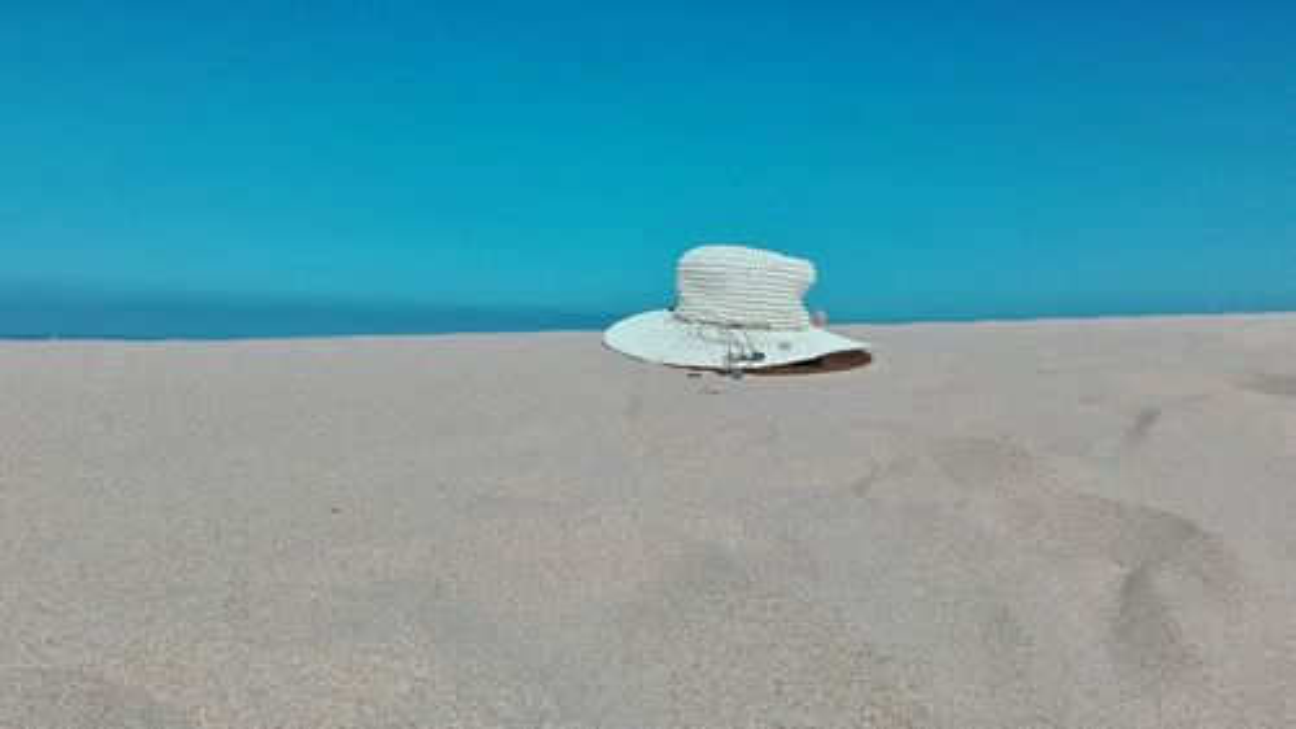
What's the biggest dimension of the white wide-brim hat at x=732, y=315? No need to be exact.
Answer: 1 ft
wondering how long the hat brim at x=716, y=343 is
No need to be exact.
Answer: 1 ft
